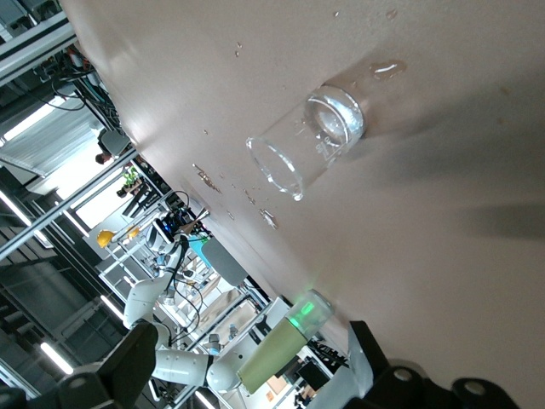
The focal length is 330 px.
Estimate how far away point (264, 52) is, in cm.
23.7
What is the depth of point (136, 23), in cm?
39.6
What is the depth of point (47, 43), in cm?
63.0
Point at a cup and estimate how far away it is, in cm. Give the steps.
Position in the image: (320, 129)
Edges: (290, 111), (330, 164)
Span in pixels = √((330 − 290)² + (164 − 111)²) = 66 px
Actual span ≈ 4.1 cm
Distance = focal length × actual span / span in pixels = 330 × 4.1 / 66 = 20.5 cm
